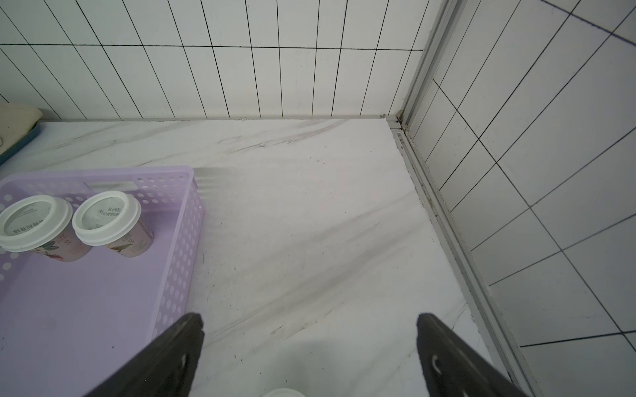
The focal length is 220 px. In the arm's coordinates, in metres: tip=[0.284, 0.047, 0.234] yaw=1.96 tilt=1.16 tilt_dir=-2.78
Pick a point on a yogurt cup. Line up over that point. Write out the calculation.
Yogurt cup: at (109, 224)
Spot straight below the gripper: (300, 370)
Offset right in the picture: about -0.238 m
Offset up in the picture: about 0.127 m
Picture right, in the arm's axes = (cos(yaw), sin(yaw)) = (cos(1.96), sin(1.96)) = (-0.379, 0.925)
Picture up, in the arm's axes = (-sin(yaw), cos(yaw)) = (-0.925, -0.379)
Move = offset right * picture right + offset up * picture up = -0.238 * (-0.379, 0.925) + 0.127 * (-0.925, -0.379) = (-0.027, -0.268) m
New position = tip + move = (0.284, 0.047) + (-0.027, -0.268) = (0.257, -0.221) m
Distance to move = sqrt((-0.027)^2 + (-0.268)^2) = 0.269 m
Lined up already (within 0.02 m)? 0.269 >= 0.02, so no
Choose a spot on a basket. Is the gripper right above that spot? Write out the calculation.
Basket: at (84, 310)
Spot straight below the gripper: (300, 370)
Offset right in the picture: about -0.280 m
Offset up in the picture: about 0.054 m
Picture right, in the arm's axes = (cos(yaw), sin(yaw)) = (cos(1.96), sin(1.96)) = (-0.379, 0.925)
Picture up, in the arm's axes = (-sin(yaw), cos(yaw)) = (-0.925, -0.379)
Move = offset right * picture right + offset up * picture up = -0.280 * (-0.379, 0.925) + 0.054 * (-0.925, -0.379) = (0.056, -0.279) m
New position = tip + move = (0.284, 0.047) + (0.056, -0.279) = (0.340, -0.232) m
Distance to move = sqrt(0.056^2 + (-0.279)^2) = 0.285 m
Lined up (within 0.02 m)? 0.285 >= 0.02, so no
